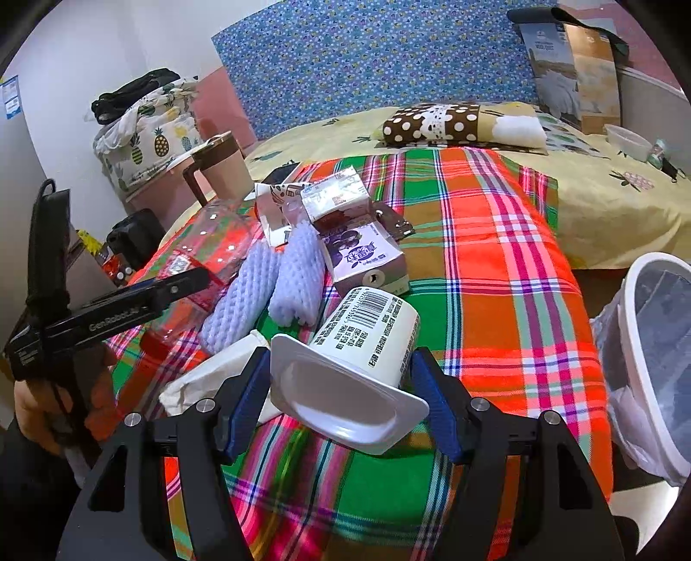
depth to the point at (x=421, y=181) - 30.7 cm
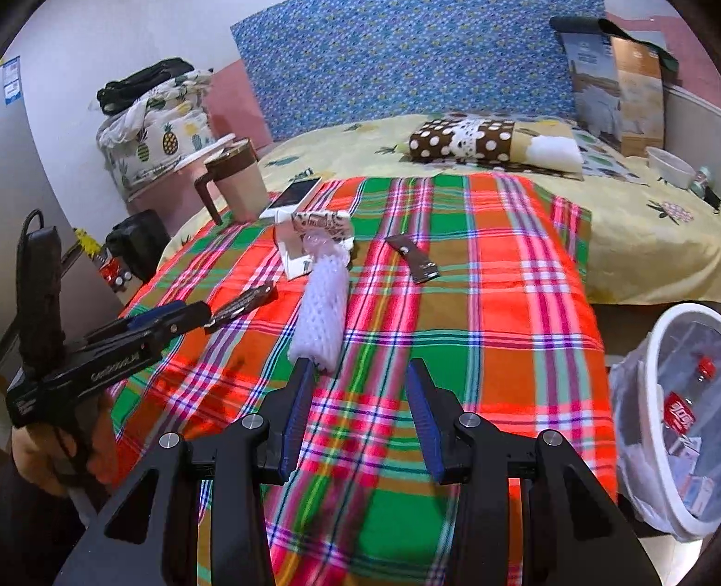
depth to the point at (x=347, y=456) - 15.5 cm
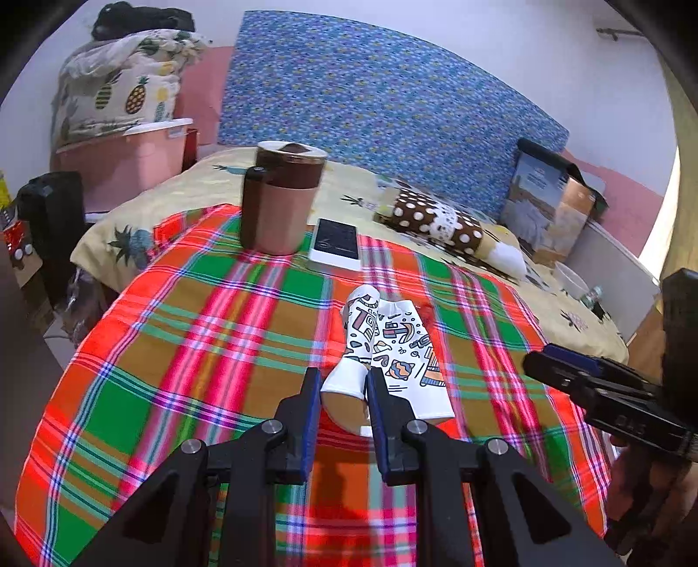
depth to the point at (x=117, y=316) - 17.5 cm
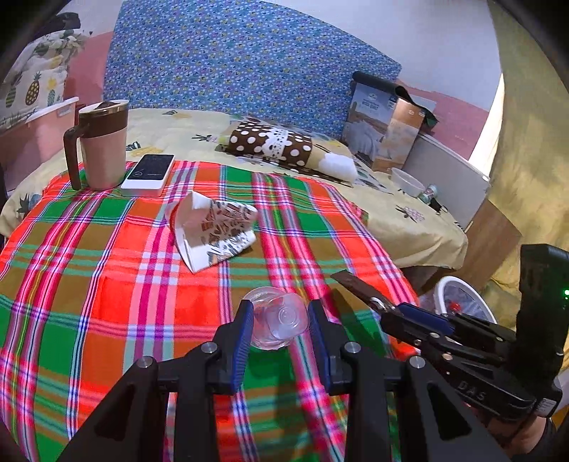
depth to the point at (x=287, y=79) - 103.0 cm
